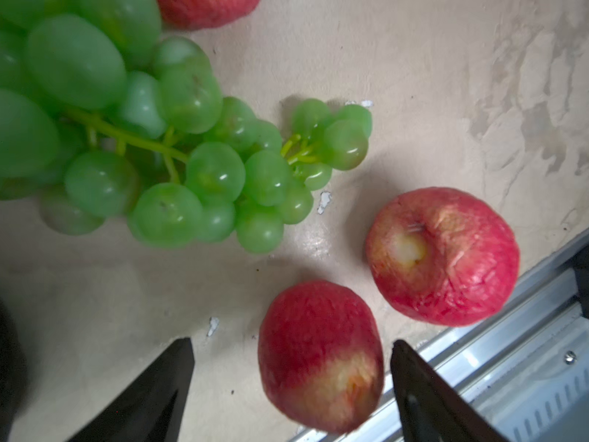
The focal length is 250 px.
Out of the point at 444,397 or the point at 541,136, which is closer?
the point at 444,397

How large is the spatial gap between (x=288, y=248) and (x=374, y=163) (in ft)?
0.205

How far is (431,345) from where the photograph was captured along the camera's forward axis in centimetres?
16.2

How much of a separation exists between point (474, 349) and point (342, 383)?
0.451ft

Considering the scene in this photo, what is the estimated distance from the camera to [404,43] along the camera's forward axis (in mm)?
126

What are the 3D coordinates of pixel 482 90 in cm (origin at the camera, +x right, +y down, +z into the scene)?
(10.8, -7.1, 14.2)

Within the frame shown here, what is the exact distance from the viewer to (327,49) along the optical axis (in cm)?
11.7

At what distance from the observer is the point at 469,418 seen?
0.202 ft

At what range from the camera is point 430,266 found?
98 millimetres

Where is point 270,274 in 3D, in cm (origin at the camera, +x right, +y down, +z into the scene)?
(-1.3, 2.6, 12.7)

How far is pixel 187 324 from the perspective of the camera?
12.0 cm

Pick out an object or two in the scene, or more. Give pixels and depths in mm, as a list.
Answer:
- rail [523, 364]: 186 mm
- grapes [163, 153]: 82 mm

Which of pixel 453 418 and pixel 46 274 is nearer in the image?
pixel 453 418

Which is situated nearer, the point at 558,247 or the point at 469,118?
the point at 469,118

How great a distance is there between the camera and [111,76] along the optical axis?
2.33 inches

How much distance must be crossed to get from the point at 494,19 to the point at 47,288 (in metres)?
0.255

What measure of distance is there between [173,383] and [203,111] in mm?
81

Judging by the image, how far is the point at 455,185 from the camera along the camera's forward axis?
5.83 inches
